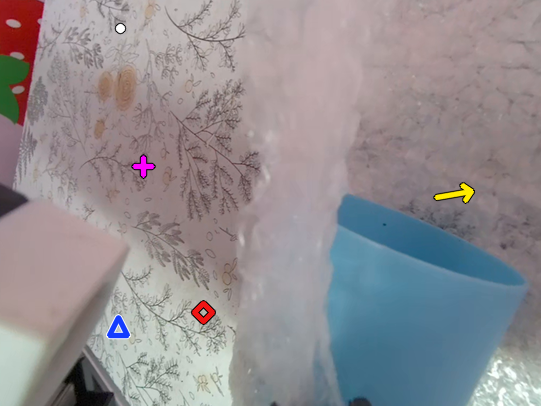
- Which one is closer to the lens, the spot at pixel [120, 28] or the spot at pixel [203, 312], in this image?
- the spot at pixel [203, 312]
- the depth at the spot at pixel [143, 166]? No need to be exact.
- around 33 centimeters
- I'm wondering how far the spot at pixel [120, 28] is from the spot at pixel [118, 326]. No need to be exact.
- around 26 centimeters
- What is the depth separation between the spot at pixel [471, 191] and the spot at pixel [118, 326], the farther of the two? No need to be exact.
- around 19 centimeters
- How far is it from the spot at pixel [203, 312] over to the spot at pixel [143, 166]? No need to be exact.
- around 14 centimeters
